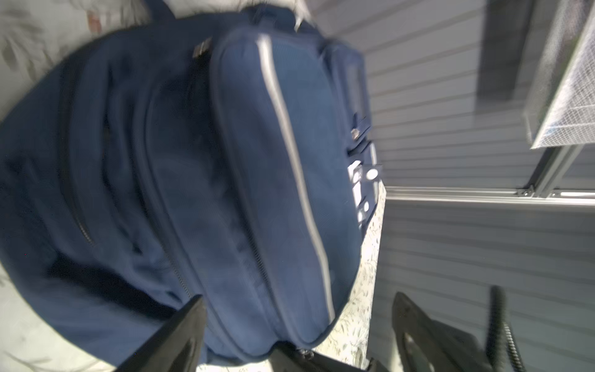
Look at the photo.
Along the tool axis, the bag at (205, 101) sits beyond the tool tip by 3.4 inches.
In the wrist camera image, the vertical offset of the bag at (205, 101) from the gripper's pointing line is 2.8 inches up.
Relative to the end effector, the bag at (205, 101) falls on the left.
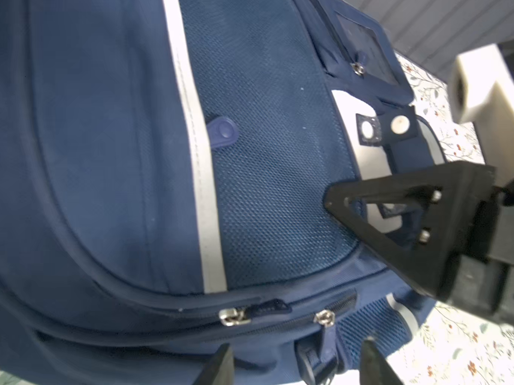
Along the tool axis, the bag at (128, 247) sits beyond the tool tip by 0.8 inches.
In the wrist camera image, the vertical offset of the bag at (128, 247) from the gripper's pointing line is 1.3 inches up.
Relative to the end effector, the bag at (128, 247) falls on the left.
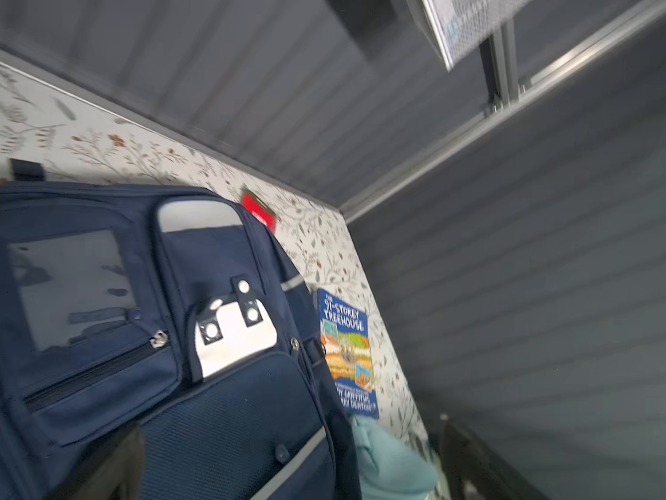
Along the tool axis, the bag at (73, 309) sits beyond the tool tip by 5.3 inches.
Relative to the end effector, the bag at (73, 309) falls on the left.
